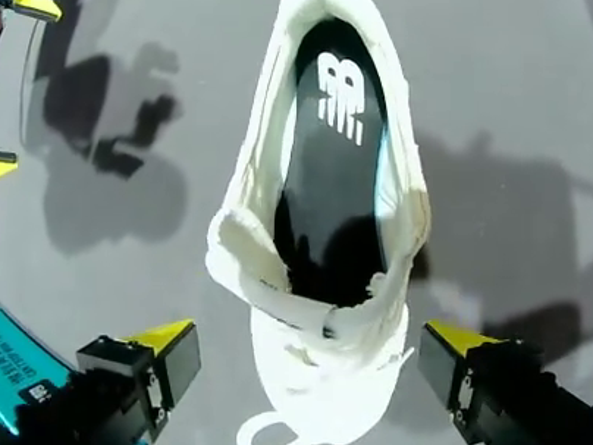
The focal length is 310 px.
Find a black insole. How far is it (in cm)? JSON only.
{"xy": [328, 163], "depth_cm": 19.5}
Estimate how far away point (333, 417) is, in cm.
16.6
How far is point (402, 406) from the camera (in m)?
0.221
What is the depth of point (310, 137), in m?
0.195
